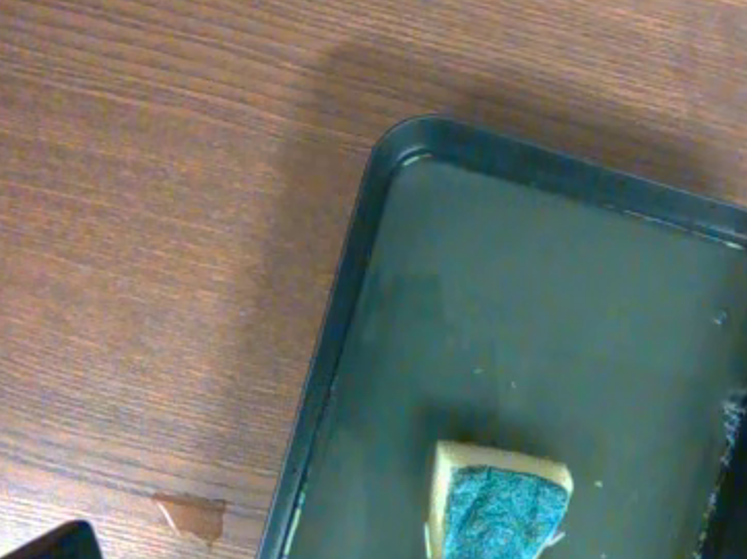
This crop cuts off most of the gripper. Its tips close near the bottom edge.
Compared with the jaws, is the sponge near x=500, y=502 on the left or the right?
right
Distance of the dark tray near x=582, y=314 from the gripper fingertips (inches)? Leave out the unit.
8.2
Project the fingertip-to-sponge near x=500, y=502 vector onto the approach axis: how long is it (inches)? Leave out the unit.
5.3
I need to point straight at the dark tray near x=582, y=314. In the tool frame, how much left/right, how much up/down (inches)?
right 2.4; down 2.2
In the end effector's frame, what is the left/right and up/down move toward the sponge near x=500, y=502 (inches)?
right 1.0; down 4.3
